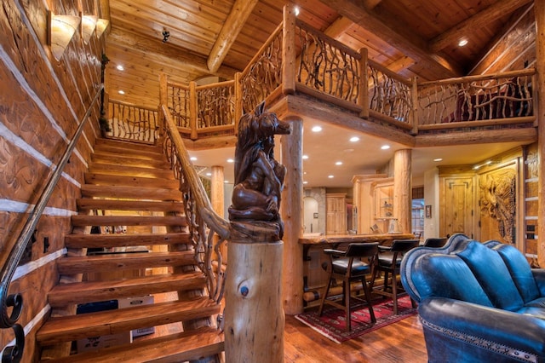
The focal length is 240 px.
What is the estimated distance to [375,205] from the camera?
18.3 feet

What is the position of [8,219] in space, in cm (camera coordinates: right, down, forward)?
(-120, 17, 108)

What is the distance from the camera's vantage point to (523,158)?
4.21 meters

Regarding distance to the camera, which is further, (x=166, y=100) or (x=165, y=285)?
(x=166, y=100)

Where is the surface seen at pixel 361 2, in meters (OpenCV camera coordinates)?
(1.46, -2.92, 3.90)

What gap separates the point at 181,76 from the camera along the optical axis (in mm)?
6520

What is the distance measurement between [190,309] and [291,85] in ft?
8.50

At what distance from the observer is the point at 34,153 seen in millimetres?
1330

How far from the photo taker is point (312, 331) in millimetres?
2641

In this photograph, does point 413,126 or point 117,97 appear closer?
point 413,126

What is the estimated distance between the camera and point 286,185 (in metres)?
3.13

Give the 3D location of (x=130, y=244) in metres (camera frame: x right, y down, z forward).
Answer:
(-1.29, 0.57, 2.16)

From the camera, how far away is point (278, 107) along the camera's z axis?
125 inches

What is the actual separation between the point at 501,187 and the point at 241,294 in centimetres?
607

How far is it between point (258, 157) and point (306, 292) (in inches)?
108

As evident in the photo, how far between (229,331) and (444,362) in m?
1.28

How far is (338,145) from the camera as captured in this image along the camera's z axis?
4406mm

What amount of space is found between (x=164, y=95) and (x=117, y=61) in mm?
2554

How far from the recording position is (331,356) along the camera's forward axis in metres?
2.18

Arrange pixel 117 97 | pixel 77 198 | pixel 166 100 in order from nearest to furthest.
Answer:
pixel 77 198 < pixel 166 100 < pixel 117 97

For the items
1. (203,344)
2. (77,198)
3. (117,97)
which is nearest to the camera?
(203,344)

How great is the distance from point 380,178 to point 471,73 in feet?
12.1

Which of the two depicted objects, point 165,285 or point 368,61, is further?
point 368,61
